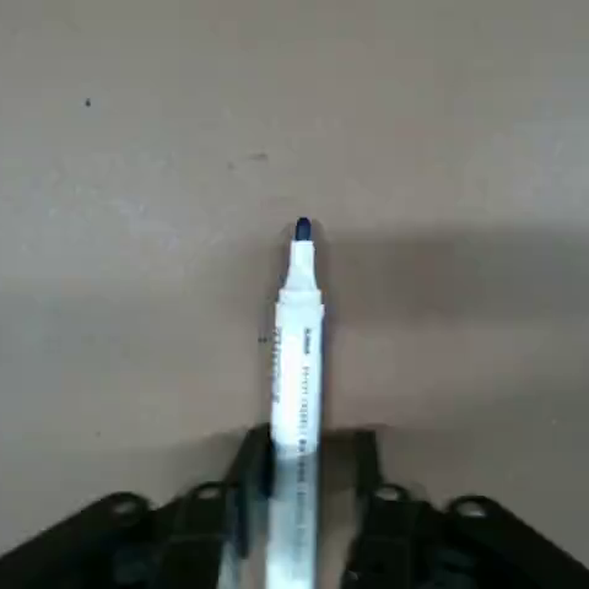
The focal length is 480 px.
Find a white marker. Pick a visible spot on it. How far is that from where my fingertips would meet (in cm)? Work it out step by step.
Where the fingertips would meet: at (313, 455), depth: about 15.6 cm
White marker: at (291, 565), depth: about 14.4 cm
Ahead = object depth - fingertip depth = 14.4 - 15.6 = -1.2 cm
Right of the fingertips: about -0.6 cm
Down from the fingertips: about 2.9 cm
Straight-line distance = sqrt(ahead^2 + right^2 + down^2) = sqrt((-1.2)^2 + (-0.6)^2 + 2.9^2) = 3.2 cm
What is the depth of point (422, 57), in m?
0.15
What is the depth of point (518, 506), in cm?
16.2
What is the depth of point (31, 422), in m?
0.16
